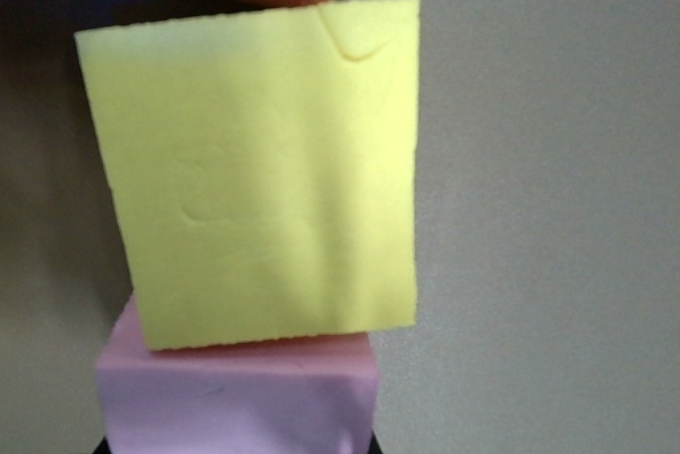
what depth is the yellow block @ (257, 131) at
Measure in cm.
It's 9.3 cm away.
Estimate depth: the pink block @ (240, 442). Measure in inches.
Its depth is about 4.6 in.
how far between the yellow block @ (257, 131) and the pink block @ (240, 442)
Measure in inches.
Looks like 2.7 in.
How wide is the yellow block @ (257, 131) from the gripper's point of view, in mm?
About 56 mm across.
